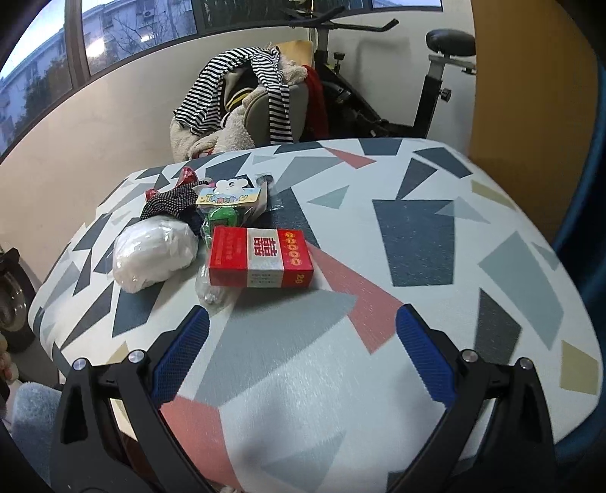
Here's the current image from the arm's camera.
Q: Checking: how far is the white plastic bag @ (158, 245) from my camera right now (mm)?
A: 210 mm
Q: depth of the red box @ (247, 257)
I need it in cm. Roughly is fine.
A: 19 cm
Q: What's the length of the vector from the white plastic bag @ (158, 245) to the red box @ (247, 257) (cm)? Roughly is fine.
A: 11 cm
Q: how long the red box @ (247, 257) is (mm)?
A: 86 mm
